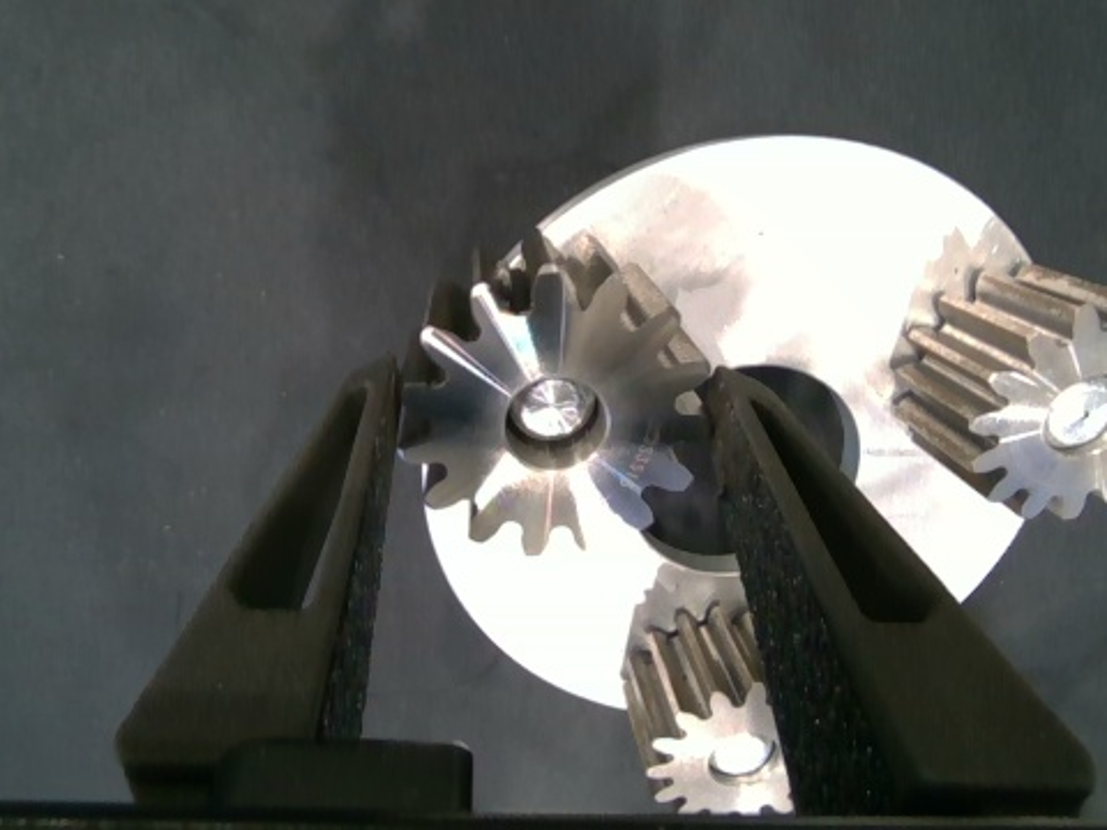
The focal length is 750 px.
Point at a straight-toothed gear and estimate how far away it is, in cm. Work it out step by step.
Position in the image: (547, 418)
Endpoints: (445, 506), (671, 309)
Size in pixels = √((671 − 445)² + (506 − 309)²) = 300 px
Physical size ≈ 4.9 cm
Depth = focal length × physical size / size in pixels = 750 × 4.9 / 300 = 12.3 cm
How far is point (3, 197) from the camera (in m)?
0.14
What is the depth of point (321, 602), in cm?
7.7
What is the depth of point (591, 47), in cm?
13.1
